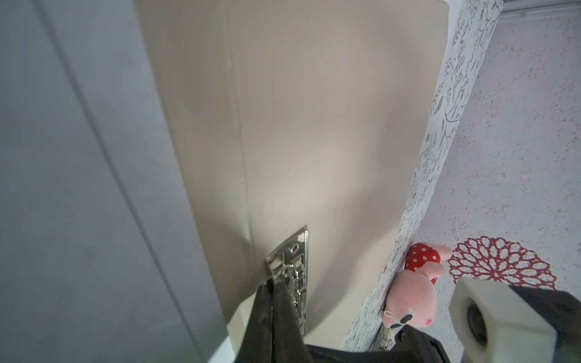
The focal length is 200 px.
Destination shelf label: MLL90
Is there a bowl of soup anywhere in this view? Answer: No, there isn't.
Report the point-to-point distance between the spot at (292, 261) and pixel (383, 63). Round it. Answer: My estimate is 4in.
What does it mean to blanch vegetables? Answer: Boil briefly, then chill in ice water.
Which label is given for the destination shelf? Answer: The destination shelf label is MLL90.
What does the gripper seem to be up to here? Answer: It seems to be reaching toward a metal fitting on a pale panel, perhaps to open or close it.
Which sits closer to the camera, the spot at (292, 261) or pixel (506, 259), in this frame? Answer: Looks like the spot at (292, 261).
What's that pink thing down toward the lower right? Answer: It looks like a pink pig toy or figurine.
